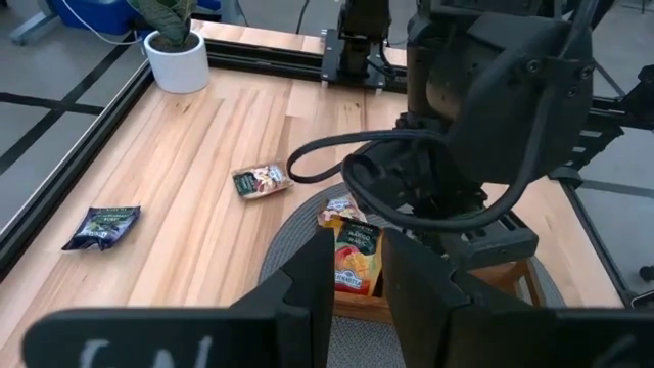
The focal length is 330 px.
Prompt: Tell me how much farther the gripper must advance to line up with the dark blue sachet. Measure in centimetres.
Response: 26.1 centimeters forward.

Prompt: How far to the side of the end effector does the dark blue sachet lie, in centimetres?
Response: Estimate: 28.0 centimeters to the left.

